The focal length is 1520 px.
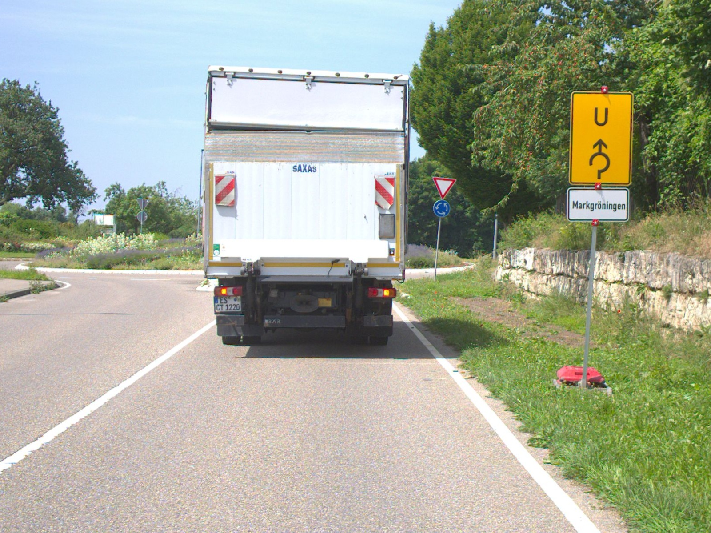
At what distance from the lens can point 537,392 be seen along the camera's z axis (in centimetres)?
1437

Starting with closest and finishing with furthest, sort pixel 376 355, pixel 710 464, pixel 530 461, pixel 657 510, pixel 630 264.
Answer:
pixel 657 510 < pixel 710 464 < pixel 530 461 < pixel 376 355 < pixel 630 264

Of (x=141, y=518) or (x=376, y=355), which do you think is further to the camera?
(x=376, y=355)

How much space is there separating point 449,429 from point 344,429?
869 millimetres

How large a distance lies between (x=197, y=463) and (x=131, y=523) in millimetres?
2276

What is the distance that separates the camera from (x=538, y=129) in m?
27.5

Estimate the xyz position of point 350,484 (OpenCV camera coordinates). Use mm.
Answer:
(-28, 1381, 9704)

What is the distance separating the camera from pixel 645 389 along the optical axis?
49.6ft

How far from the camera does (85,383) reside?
16.0 m

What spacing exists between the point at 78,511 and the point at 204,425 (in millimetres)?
3903

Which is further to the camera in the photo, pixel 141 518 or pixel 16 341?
pixel 16 341

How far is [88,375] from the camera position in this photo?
16949mm

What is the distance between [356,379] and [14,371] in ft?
12.6

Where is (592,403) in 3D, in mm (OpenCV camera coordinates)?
(2154, 1241, 13846)

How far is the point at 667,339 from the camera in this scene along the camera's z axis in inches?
839

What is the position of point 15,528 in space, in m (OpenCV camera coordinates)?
(-1.82, 1.39, 8.16)

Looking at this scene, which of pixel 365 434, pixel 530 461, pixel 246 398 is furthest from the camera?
pixel 246 398

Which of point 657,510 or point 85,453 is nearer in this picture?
point 657,510

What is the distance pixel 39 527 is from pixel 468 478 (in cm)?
302

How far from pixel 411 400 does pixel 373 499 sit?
18.3 feet

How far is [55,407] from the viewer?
1376cm

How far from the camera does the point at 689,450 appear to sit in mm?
10355

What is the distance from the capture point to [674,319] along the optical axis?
2196cm
